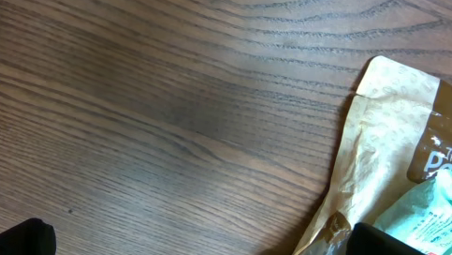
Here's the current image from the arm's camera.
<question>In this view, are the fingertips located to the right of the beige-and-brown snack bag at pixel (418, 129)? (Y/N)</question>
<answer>N</answer>
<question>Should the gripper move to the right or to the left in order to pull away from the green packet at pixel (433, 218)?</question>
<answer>left</answer>
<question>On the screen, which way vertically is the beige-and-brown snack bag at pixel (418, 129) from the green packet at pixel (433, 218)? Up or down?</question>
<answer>up</answer>
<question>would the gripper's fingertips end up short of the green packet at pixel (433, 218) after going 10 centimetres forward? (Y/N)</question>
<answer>N</answer>
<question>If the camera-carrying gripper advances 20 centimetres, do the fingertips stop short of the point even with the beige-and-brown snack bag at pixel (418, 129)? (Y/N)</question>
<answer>N</answer>
